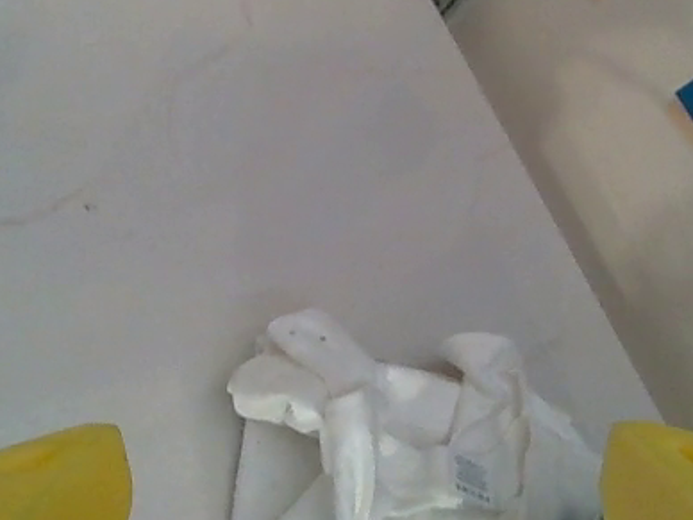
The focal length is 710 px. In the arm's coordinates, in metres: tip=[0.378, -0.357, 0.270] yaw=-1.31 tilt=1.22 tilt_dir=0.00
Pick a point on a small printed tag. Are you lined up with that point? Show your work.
Small printed tag: pixel (474, 470)
Where the gripper would land, going straight down: below the image
Error right in the image ≈ 0.207 m
Error up in the image ≈ 0.089 m
Image right, in the arm's axes = (cos(yaw), sin(yaw)) = (cos(-1.31), sin(-1.31)) = (0.258, -0.966)
Image up, in the arm's axes = (-sin(yaw), cos(yaw)) = (0.966, 0.258)
Move = error right · image right + error up · image up = 0.207 · (0.258, -0.966) + 0.089 · (0.966, 0.258) = (0.139, -0.177) m
Target = tip + move = (0.378, -0.357) + (0.139, -0.177) = (0.517, -0.534) m
Length of the move = √(0.139² + (-0.177)²) = 0.225 m
Lined up (within 0.02 m)? 0.225 ≥ 0.02, so no
